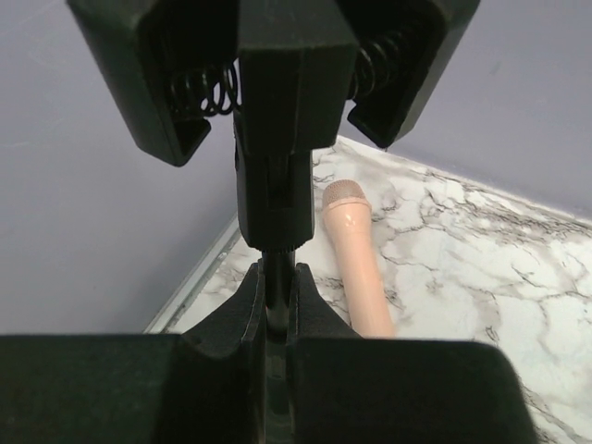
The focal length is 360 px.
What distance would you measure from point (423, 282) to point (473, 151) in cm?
15.7

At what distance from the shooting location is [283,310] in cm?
11.9

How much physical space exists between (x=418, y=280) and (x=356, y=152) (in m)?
0.174

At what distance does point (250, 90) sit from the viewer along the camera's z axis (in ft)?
0.201

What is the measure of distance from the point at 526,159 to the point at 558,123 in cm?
4.9

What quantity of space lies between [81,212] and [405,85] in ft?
0.772

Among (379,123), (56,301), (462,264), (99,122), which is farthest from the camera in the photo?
(462,264)

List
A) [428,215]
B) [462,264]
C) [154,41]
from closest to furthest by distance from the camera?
[154,41]
[462,264]
[428,215]

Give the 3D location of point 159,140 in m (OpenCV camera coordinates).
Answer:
(-0.030, -0.018, 0.077)

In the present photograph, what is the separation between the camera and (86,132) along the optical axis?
0.222 metres

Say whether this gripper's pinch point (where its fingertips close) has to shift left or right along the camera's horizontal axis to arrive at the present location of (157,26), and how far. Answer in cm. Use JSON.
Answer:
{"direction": "left", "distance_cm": 1.7}

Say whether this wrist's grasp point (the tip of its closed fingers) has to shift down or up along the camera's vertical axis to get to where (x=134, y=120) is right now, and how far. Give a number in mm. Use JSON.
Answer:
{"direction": "up", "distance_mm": 40}

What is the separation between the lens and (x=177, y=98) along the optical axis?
0.071m

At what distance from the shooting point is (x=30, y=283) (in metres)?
0.226

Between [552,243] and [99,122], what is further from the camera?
[552,243]

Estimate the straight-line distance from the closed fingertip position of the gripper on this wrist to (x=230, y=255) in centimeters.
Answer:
22.7

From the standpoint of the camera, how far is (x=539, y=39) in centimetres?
27.9

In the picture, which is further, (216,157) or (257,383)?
(216,157)

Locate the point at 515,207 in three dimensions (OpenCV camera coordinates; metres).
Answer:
(0.232, -0.020, 0.386)

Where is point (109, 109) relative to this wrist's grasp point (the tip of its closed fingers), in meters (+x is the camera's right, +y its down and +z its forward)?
(-0.114, -0.094, 0.081)

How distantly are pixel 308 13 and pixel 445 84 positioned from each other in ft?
1.090

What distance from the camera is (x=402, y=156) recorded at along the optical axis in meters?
0.430

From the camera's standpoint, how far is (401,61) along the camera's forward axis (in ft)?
0.239

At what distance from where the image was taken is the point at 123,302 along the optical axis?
1.020 ft

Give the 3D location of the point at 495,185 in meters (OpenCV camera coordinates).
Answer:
(0.220, -0.046, 0.403)

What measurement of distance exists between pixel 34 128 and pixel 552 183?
0.441m
